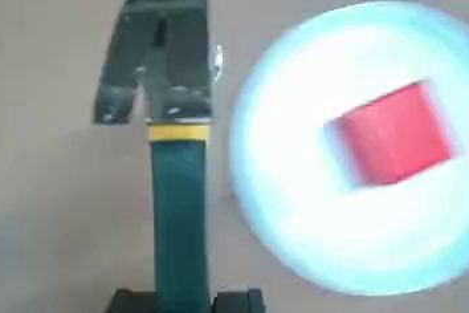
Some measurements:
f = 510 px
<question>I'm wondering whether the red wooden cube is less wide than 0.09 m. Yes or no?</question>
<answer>Yes</answer>
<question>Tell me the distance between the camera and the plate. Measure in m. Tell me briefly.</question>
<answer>0.323 m or so.</answer>
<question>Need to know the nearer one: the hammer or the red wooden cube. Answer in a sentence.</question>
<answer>I'd say the hammer.</answer>
